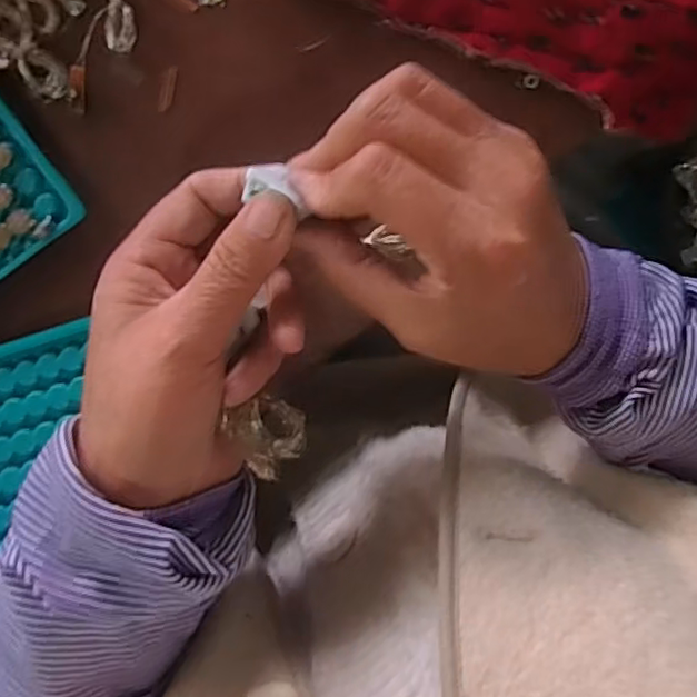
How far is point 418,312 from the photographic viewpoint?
0.763 feet

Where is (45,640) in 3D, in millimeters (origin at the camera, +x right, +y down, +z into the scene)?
(-98, 91, 249)

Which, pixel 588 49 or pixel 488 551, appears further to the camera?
pixel 588 49

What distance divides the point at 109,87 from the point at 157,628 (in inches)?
9.46

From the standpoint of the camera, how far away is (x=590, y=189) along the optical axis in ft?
3.281

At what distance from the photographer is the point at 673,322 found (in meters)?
0.253

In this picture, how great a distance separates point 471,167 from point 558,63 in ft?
0.469

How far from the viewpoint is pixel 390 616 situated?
0.288 meters

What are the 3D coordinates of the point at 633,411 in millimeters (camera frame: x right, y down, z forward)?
(109, 22, 253)

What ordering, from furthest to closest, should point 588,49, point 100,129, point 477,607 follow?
1. point 100,129
2. point 588,49
3. point 477,607

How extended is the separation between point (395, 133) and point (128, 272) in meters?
0.114

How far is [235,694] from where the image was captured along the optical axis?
0.896 ft

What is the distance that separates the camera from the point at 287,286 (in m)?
0.261

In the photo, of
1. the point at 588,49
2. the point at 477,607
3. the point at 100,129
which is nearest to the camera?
the point at 477,607

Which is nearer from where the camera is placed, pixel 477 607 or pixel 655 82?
pixel 477 607

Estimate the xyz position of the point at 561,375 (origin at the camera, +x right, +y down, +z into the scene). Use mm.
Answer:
(83, 8, 254)

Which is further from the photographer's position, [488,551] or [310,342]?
[310,342]

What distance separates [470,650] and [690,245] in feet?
2.421

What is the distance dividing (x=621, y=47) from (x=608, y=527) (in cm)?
21.7

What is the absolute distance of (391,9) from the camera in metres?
0.300

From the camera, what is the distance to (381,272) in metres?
0.234

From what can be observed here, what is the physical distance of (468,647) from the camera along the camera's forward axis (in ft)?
0.771

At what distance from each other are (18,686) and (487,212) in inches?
8.94
